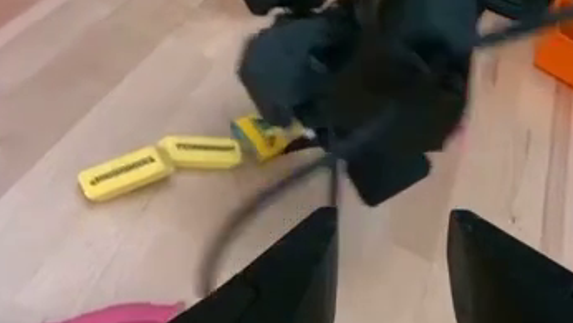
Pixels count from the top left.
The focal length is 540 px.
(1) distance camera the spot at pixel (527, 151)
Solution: 21.3 inches
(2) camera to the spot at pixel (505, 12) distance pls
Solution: 9.9 inches
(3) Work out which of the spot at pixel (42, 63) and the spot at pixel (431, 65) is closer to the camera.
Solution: the spot at pixel (431, 65)
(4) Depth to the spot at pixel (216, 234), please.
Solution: 15.1 inches
